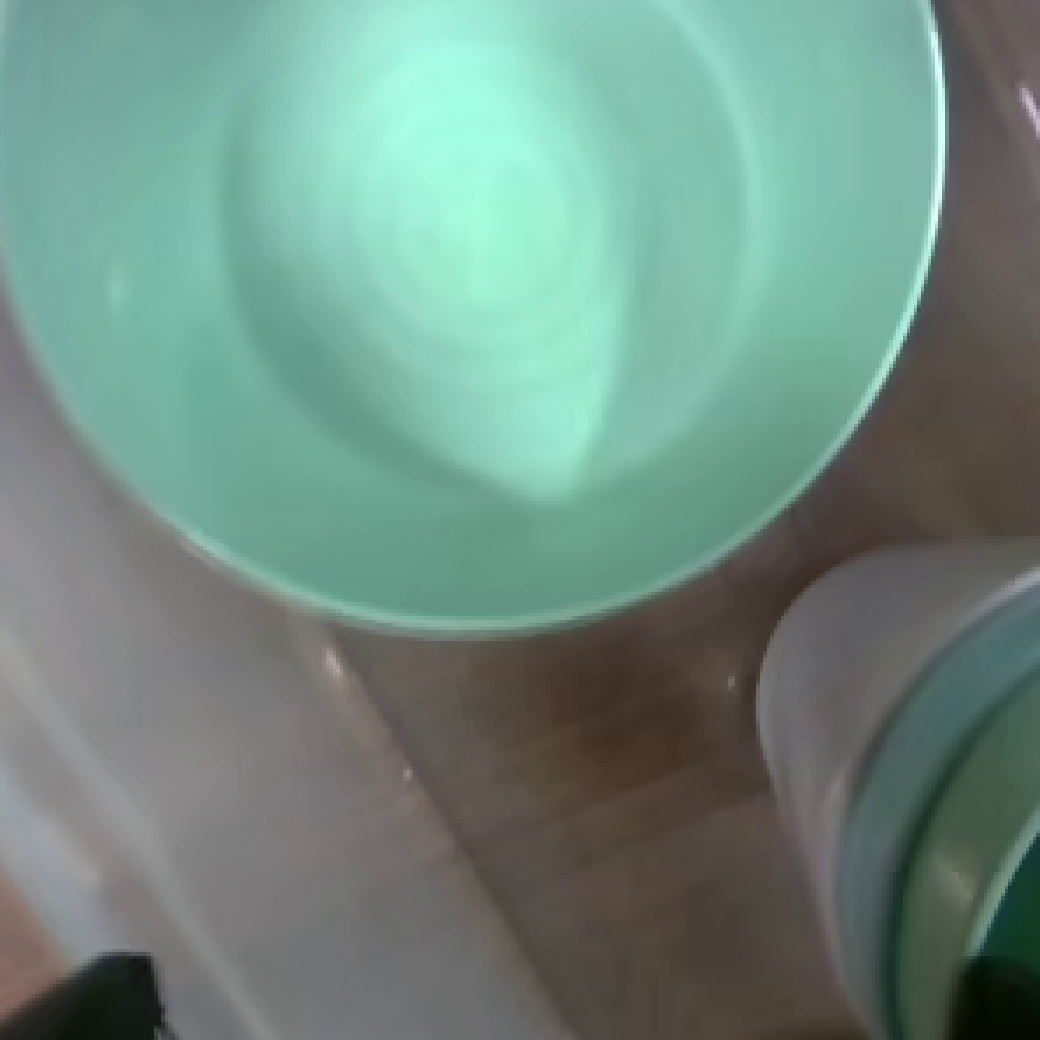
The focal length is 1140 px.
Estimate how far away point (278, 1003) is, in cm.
23.0
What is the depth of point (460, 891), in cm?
22.5
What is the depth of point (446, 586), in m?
0.163
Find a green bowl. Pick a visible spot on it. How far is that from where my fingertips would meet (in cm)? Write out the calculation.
Where the fingertips would meet: at (559, 1010), depth ≈ 9.5 cm
Green bowl: at (463, 239), depth ≈ 18.9 cm
Forward = object depth − fingertip depth = 18.9 − 9.5 = 9.4 cm
Right of the fingertips ≈ -1.7 cm
Down from the fingertips ≈ -9.5 cm
Straight-line distance = √(forward² + right² + down²) = √(9.4² + (-1.7)² + (-9.5)²) = 13.5 cm
